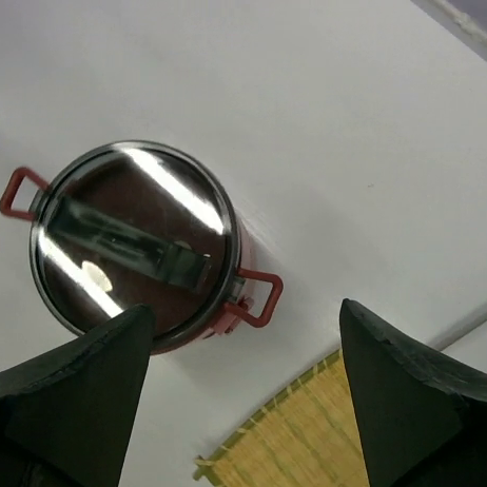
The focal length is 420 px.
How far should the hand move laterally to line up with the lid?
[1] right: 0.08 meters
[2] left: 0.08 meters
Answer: 2
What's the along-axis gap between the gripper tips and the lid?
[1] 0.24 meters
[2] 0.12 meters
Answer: 2
